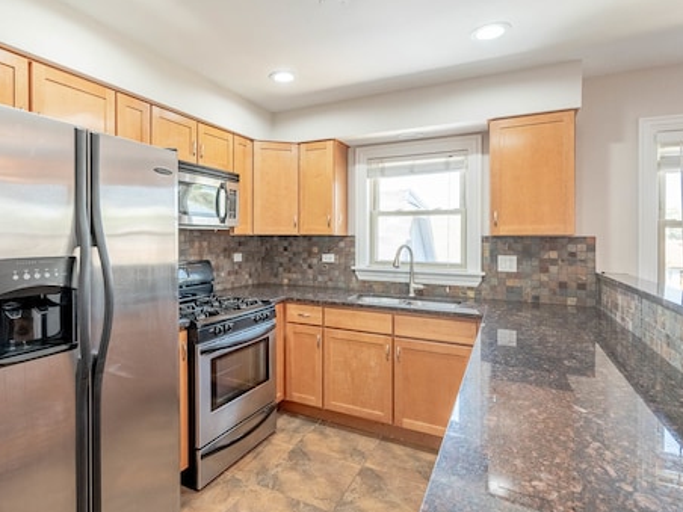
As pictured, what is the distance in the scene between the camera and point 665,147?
2984 millimetres

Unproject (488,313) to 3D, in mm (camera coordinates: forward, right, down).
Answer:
(2695, 880, 353)

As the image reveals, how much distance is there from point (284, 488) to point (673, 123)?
10.6 feet

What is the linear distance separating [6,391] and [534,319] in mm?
2463

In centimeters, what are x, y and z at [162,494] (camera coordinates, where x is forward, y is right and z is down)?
(175, -79, 105)

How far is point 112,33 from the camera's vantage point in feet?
6.94

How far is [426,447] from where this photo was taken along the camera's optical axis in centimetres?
284

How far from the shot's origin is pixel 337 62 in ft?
8.80

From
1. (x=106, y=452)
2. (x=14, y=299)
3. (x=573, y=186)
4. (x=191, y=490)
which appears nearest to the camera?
(x=14, y=299)

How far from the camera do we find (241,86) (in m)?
3.01

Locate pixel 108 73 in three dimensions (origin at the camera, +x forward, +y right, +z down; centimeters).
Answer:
(208, -123, -96)

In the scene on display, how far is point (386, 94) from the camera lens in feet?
10.6

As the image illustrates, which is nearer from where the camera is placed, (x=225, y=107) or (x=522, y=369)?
(x=522, y=369)

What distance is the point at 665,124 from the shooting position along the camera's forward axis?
116 inches

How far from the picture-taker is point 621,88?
9.95 feet

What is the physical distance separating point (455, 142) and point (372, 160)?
0.66 meters

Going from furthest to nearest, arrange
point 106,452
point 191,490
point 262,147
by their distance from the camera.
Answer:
1. point 262,147
2. point 191,490
3. point 106,452

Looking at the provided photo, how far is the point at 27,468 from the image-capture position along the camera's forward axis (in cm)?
121

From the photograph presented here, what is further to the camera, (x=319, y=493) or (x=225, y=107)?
(x=225, y=107)

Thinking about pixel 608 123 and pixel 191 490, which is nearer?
pixel 191 490

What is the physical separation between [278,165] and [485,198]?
162 cm

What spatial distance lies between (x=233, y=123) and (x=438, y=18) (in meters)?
1.58

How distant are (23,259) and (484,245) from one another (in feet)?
9.57
